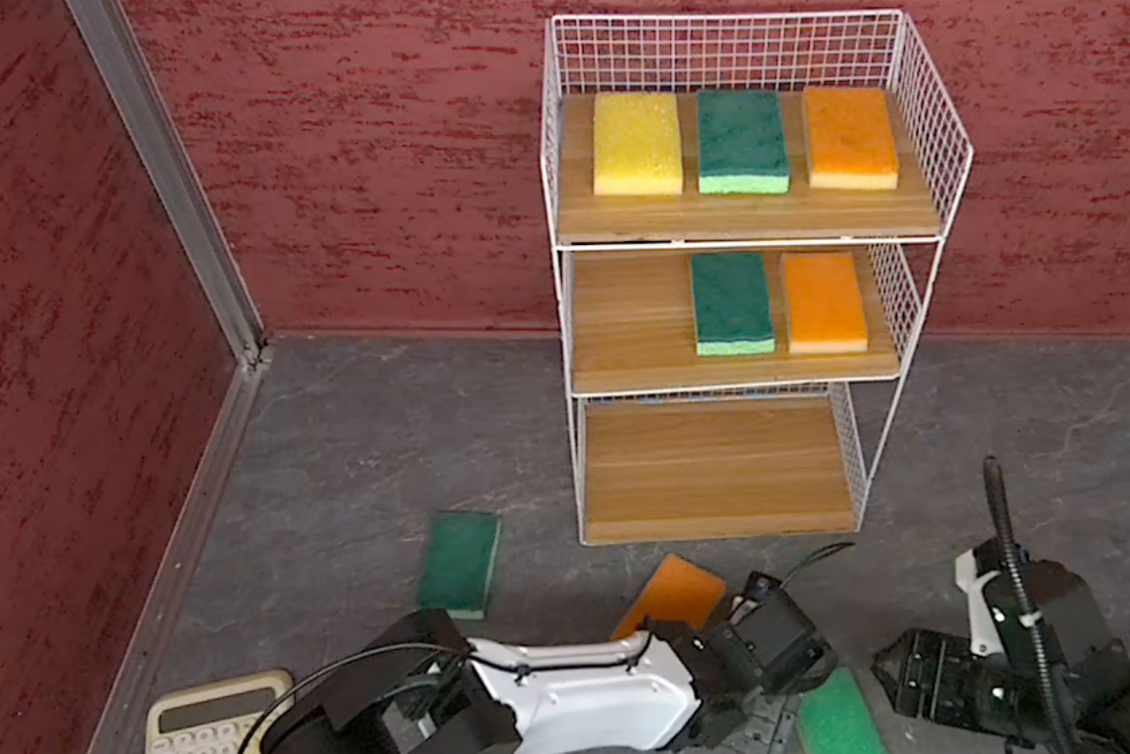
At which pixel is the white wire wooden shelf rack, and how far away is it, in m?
(754, 212), 0.751 m
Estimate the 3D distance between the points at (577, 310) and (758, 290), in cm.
17.3
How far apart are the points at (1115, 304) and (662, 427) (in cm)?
59.9
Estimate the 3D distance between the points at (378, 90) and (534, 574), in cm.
52.8
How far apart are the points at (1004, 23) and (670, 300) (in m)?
0.418
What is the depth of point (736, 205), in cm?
75.7
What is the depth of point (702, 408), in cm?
115.7
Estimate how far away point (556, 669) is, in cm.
54.8
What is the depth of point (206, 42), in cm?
96.6
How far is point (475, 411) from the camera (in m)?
1.167
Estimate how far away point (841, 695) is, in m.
0.925
